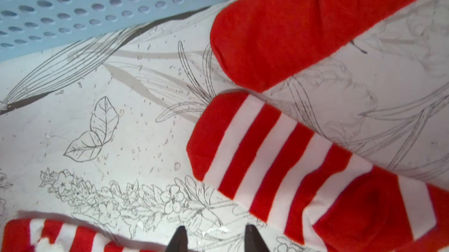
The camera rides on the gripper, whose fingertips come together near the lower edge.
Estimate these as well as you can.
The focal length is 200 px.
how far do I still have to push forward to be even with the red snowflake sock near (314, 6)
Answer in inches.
5 inches

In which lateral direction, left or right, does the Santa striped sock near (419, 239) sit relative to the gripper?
Right

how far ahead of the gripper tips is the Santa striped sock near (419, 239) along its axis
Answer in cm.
2 centimeters

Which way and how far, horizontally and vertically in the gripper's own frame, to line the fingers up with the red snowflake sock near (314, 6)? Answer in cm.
Right: 8 centimeters, up: 9 centimeters

